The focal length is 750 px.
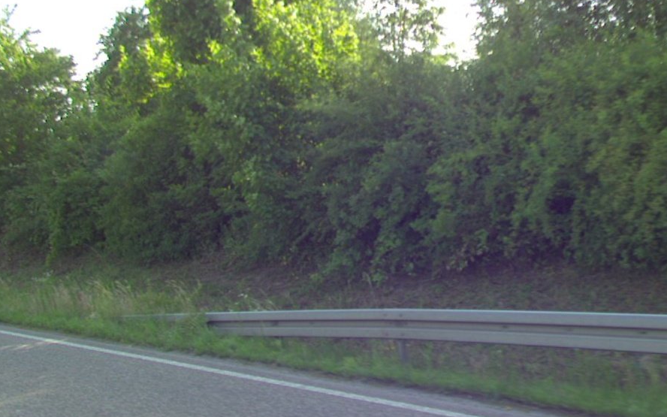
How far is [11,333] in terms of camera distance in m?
12.0

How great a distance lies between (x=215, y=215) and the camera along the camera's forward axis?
1693 cm

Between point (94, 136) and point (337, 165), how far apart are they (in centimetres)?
1109

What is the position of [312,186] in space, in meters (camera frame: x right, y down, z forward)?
(-0.36, -0.38, 13.66)

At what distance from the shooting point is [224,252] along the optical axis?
56.3 feet

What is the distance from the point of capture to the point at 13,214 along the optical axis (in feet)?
75.3

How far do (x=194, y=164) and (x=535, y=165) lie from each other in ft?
29.1

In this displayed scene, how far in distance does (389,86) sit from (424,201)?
328 centimetres

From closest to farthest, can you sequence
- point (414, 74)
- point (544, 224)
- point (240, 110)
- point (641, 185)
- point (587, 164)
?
point (641, 185) → point (587, 164) → point (544, 224) → point (414, 74) → point (240, 110)

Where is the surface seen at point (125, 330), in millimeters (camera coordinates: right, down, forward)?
(-2994, 1713, 11055)

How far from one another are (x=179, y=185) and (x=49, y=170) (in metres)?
5.13

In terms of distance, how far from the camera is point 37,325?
40.7 ft

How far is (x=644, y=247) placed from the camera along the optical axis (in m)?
10.3

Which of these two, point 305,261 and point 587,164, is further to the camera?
point 305,261

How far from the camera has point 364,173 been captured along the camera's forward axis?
1282 centimetres

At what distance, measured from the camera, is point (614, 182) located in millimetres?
10794

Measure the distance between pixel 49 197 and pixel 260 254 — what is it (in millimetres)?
8346

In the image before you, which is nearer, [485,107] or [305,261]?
[485,107]

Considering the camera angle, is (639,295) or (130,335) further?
(130,335)

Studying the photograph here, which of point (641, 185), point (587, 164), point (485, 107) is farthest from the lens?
point (485, 107)

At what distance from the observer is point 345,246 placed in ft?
45.9

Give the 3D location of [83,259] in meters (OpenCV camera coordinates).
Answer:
(-6.96, 1.40, 21.51)

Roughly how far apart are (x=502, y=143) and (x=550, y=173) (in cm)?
78
